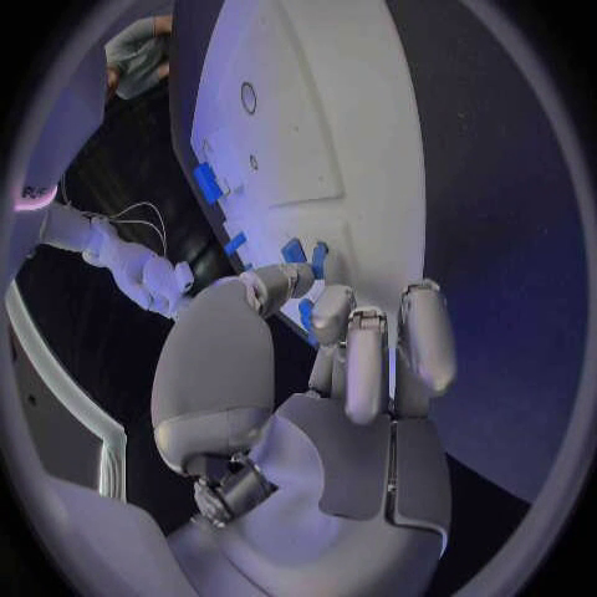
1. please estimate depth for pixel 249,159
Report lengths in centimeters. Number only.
14.1
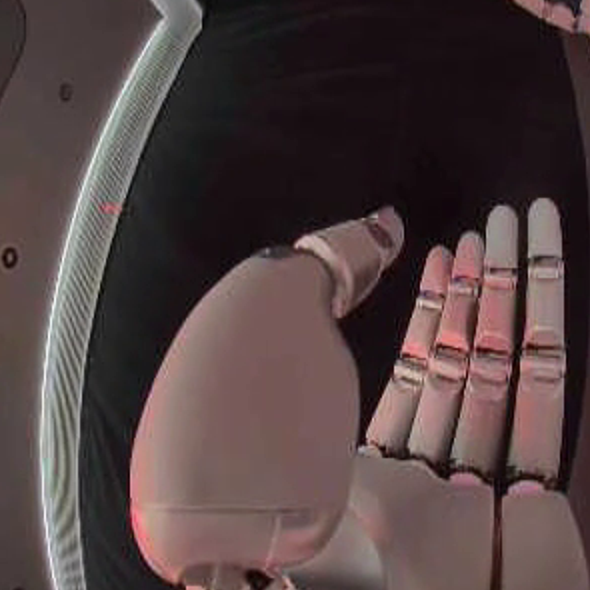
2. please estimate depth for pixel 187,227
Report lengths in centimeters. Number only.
79.1
